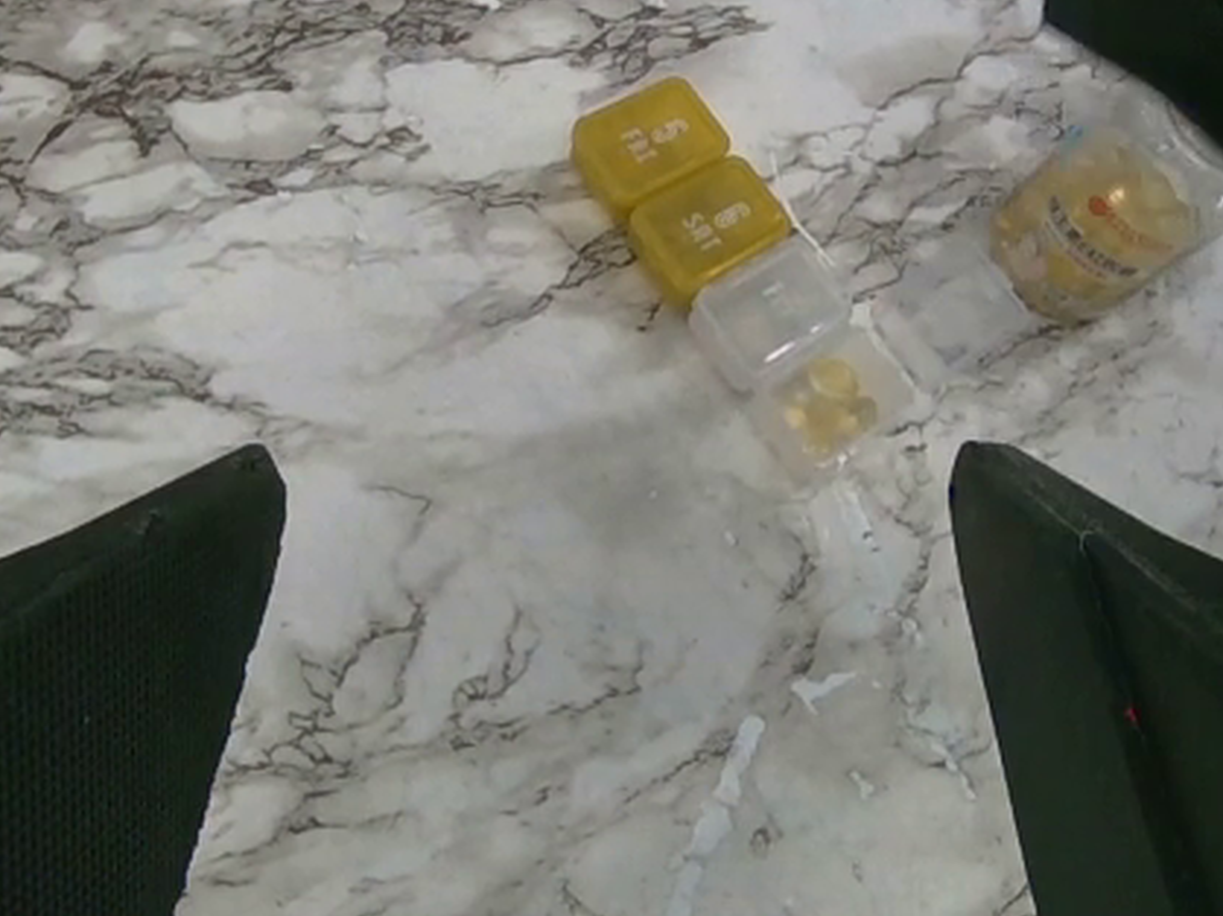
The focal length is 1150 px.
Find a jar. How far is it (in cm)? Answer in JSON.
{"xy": [1133, 193], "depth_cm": 30.6}
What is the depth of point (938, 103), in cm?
38.2
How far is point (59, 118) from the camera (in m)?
0.300
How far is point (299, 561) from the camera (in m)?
0.273
